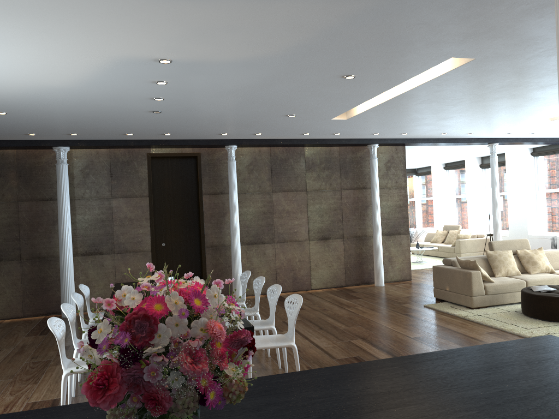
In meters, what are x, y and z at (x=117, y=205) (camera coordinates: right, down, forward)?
(-2.94, -0.06, 8.76)

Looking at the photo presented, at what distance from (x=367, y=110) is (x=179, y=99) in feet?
8.82

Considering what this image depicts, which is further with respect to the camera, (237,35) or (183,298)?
(237,35)

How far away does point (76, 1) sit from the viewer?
119 inches

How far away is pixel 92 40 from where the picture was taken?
3.67m

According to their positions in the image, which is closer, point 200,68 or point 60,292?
point 200,68

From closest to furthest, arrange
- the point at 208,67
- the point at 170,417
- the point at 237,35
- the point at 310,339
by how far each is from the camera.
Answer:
the point at 170,417
the point at 237,35
the point at 208,67
the point at 310,339

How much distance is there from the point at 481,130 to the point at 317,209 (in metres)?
3.51

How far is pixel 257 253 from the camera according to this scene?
9466 millimetres

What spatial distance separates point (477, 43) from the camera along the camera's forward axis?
417 cm

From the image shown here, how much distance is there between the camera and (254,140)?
9044mm

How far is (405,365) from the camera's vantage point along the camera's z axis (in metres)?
2.10

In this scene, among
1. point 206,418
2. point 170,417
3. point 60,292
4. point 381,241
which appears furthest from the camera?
point 381,241

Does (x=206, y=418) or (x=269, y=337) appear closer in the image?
(x=206, y=418)

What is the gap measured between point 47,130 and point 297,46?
483 centimetres

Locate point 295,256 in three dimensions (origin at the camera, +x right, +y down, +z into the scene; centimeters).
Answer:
(31, 94, 968)

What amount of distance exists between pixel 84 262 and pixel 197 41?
5991 millimetres

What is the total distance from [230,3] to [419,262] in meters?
11.5

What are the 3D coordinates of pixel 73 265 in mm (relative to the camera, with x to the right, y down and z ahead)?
(-3628, 997, 8544)

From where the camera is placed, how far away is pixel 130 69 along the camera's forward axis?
443 cm

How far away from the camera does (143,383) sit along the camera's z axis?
1354mm

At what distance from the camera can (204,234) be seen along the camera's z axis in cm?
918

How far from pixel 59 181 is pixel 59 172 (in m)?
0.15
